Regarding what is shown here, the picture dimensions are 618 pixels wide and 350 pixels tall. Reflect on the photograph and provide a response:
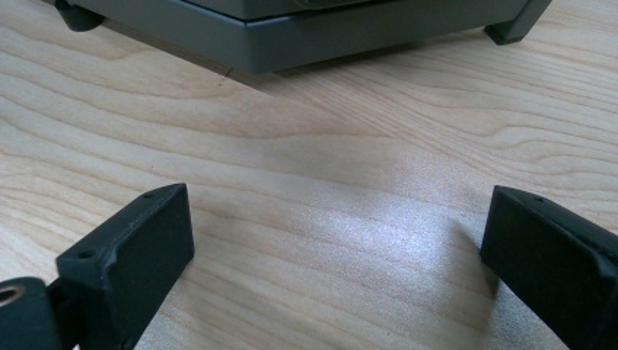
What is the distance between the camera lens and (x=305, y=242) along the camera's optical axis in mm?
101

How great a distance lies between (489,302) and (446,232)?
0.022m

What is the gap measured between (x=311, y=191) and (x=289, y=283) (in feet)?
0.102

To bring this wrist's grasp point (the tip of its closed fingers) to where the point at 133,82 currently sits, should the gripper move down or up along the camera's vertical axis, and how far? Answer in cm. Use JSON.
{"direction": "up", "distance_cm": 4.4}

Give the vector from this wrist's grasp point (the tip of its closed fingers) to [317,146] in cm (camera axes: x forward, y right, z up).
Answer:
(0.4, -0.6, 1.7)

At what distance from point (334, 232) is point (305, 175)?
0.023m

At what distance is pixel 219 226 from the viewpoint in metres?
0.102

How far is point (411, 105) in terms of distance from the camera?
12.4cm

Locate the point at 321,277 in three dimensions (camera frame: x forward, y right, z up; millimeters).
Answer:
(95, 4, -31)

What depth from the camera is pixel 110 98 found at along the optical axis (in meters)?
0.124

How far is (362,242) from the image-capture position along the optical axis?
99 mm

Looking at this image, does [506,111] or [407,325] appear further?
[506,111]

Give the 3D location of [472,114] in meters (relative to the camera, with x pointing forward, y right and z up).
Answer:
(0.122, 0.063, 0.023)

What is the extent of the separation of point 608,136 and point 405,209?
82mm

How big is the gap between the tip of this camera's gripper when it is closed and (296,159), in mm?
18

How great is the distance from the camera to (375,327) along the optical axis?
3.52 inches

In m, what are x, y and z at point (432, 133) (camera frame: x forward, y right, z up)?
(0.118, 0.046, 0.015)

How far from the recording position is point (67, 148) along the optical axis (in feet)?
0.373

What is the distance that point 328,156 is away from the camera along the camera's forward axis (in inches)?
4.52

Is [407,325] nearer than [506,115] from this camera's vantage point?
Yes

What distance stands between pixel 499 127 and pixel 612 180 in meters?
0.039

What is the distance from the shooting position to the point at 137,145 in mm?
114

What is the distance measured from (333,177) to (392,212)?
2.3 centimetres

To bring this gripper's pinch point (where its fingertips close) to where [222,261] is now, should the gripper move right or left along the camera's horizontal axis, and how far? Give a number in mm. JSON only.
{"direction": "left", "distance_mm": 35}
